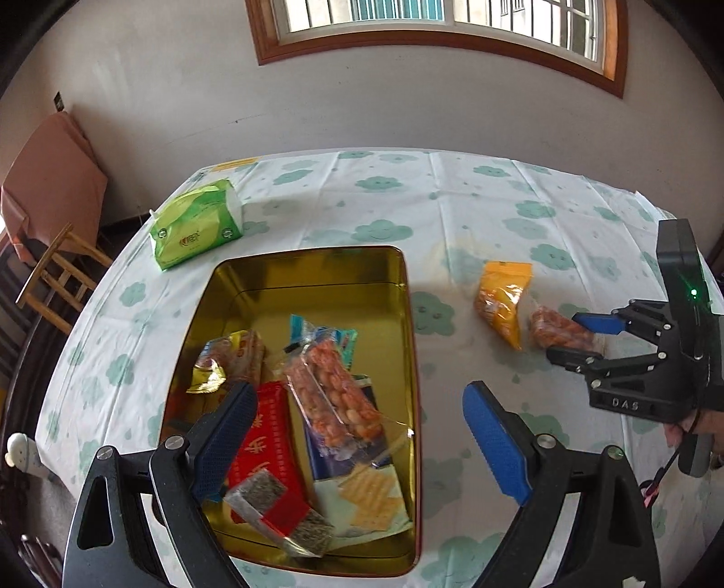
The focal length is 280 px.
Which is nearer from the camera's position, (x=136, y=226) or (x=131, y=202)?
(x=131, y=202)

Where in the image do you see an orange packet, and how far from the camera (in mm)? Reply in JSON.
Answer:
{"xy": [502, 301], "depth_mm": 203}

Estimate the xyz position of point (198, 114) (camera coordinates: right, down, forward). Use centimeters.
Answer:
(-79.6, -95.4, 95.6)

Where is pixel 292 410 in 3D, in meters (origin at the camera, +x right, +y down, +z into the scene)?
(-0.053, 0.080, 0.202)

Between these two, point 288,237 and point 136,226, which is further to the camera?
point 136,226

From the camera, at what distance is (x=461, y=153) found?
44.6 cm

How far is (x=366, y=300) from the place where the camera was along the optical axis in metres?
0.260

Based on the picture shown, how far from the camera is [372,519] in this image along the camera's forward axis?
136 millimetres

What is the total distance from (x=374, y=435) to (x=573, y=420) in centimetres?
16.8

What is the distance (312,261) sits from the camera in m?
0.242

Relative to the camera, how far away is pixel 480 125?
0.861 meters

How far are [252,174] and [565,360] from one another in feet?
1.829

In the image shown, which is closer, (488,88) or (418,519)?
(418,519)

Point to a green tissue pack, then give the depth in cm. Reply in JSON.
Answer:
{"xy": [197, 224], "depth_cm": 30.3}

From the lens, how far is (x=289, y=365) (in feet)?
0.618

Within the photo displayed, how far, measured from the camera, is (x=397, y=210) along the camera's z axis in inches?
13.43

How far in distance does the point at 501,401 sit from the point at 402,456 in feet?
0.288

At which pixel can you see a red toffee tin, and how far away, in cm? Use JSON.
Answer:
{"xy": [410, 317], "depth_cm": 18.5}

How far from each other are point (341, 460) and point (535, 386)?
163mm

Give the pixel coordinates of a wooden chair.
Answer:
(66, 266)

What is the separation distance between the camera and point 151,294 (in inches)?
11.85
